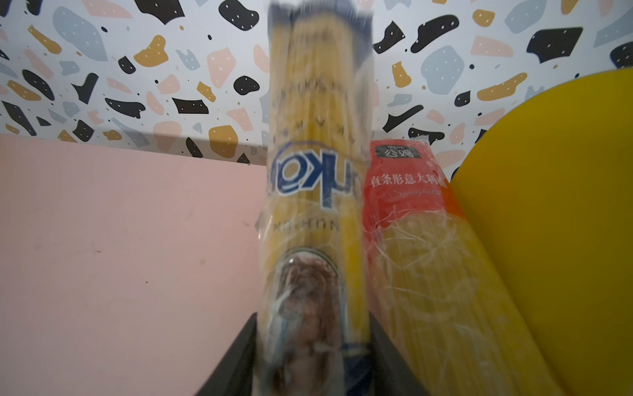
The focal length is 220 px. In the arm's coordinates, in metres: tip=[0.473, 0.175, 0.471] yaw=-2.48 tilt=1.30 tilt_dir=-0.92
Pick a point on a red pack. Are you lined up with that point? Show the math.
Red pack: at (404, 178)
Where the gripper would land if it went straight down: (305, 355)
Gap right in the picture ≈ 0.079 m
Gap up in the picture ≈ 0.107 m
Picture right, in the arm's axes = (cos(yaw), sin(yaw)) = (cos(-2.48), sin(-2.48)) = (-0.789, -0.614)
Picture up, in the arm's axes = (-sin(yaw), cos(yaw)) = (0.614, -0.789)
Move = gap right × picture right + gap up × picture up = 0.079 × (-0.789, -0.614) + 0.107 × (0.614, -0.789) = (0.003, -0.133) m
Goal = tip + move = (0.473, 0.175) + (0.003, -0.133) = (0.476, 0.042) m
Distance to move = √(0.003² + (-0.133)²) = 0.133 m
Lined up (within 0.02 m)? 0.133 ≥ 0.02, so no
